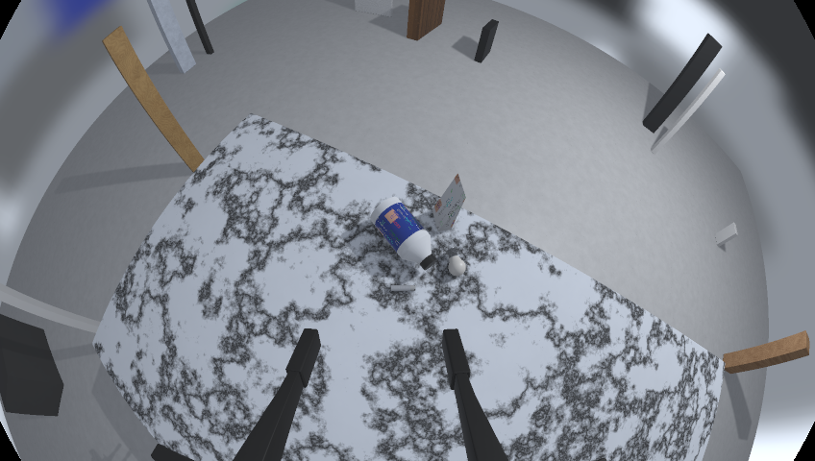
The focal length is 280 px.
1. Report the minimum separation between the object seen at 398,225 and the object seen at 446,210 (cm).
3.7
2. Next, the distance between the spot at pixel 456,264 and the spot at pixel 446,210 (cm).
10.0
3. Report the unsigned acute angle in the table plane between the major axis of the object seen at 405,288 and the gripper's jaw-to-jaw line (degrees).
0
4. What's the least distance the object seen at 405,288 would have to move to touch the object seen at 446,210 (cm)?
11.9
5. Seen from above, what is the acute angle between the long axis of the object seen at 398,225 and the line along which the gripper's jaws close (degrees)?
53
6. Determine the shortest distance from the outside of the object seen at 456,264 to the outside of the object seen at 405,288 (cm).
6.7
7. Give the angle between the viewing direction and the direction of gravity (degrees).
25
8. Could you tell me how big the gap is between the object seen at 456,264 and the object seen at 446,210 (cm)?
4.5
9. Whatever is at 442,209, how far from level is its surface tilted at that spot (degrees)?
77
